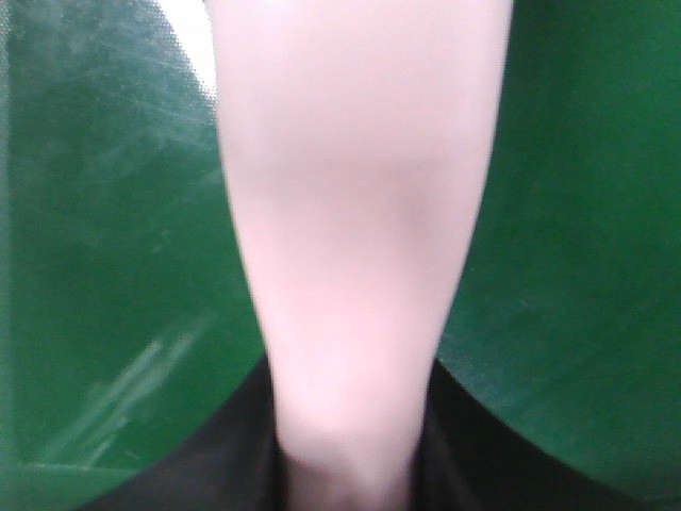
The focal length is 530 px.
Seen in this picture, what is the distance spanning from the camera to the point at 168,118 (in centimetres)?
18.2

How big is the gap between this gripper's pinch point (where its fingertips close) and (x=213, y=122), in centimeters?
9.5

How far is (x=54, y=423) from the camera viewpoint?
0.223 meters

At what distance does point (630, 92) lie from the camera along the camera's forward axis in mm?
175

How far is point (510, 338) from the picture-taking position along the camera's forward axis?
0.203 m

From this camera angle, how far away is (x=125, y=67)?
0.177 metres

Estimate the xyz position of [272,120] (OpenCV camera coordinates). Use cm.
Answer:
(-0.9, -1.6, 7.2)

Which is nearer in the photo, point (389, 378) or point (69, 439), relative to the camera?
point (389, 378)

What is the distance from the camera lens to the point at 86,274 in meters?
0.201

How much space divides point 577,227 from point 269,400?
143 millimetres

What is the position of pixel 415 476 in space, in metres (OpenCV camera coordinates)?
(0.010, 0.032, 0.072)

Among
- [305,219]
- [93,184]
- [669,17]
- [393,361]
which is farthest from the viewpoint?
[93,184]

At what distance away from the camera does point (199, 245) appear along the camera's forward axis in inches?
7.74

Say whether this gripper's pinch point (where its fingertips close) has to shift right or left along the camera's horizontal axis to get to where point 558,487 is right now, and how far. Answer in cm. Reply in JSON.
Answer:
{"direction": "right", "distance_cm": 2.5}

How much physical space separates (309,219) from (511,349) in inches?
6.10

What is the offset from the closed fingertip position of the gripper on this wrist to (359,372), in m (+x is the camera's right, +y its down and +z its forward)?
(0.003, -0.009, -0.039)

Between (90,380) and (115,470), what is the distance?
45 mm

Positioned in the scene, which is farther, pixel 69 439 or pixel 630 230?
pixel 69 439

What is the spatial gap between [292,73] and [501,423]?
58 millimetres

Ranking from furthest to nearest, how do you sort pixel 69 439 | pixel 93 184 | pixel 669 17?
1. pixel 69 439
2. pixel 93 184
3. pixel 669 17

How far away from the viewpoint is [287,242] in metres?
0.076

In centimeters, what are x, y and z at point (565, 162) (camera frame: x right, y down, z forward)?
(7.7, -2.6, 18.2)

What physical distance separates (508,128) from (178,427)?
17.7 cm

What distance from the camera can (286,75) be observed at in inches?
2.71

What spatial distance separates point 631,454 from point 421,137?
201mm

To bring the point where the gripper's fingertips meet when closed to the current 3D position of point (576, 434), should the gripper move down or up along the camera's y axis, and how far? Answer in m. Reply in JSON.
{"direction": "down", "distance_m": 0.050}

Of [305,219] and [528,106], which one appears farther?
[528,106]
